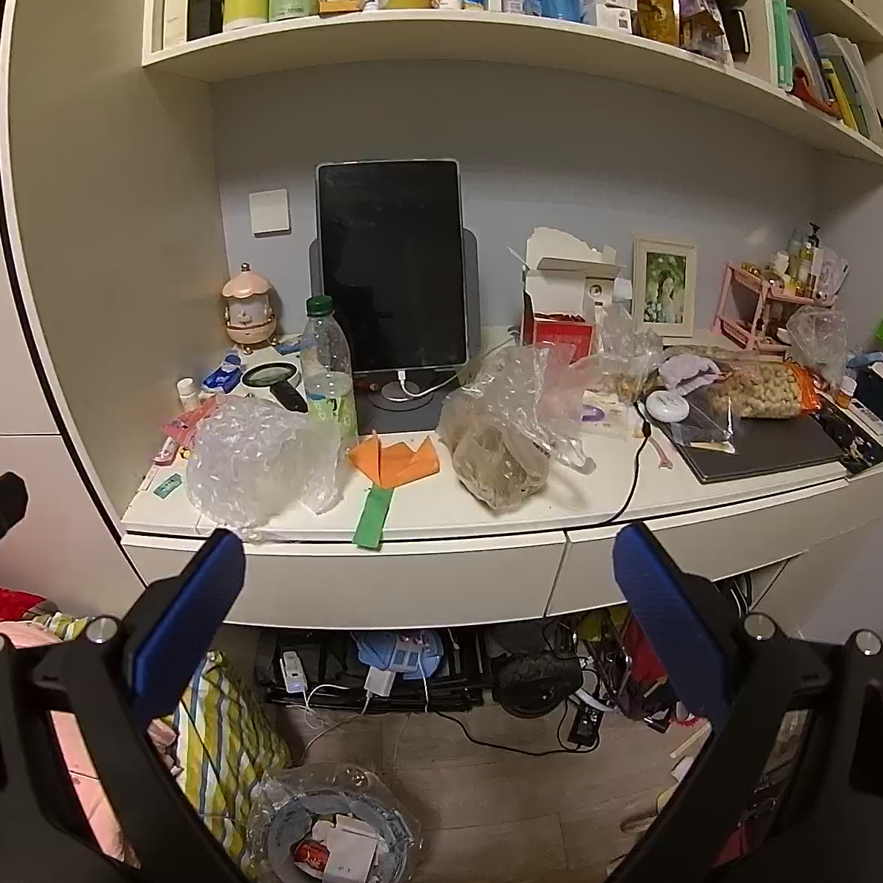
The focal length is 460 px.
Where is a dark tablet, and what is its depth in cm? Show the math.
Position in the image: (390, 267)
Edges: (322, 270), (463, 261)
Apparent size = sqrt((463 - 322)^2 + (270 - 261)^2) = 141 px
True size ≈ 21.3 cm
Distance = focal length * true size / apparent size = 460 * 21.3 / 141 = 69.5 cm
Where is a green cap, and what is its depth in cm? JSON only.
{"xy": [319, 306], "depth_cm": 51.9}
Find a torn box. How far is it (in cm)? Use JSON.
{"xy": [561, 296], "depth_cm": 73.5}
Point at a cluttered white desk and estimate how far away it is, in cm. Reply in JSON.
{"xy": [468, 519], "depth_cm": 52.4}
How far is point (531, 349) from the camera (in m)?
0.490
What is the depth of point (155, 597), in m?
0.079
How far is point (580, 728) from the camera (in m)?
0.884
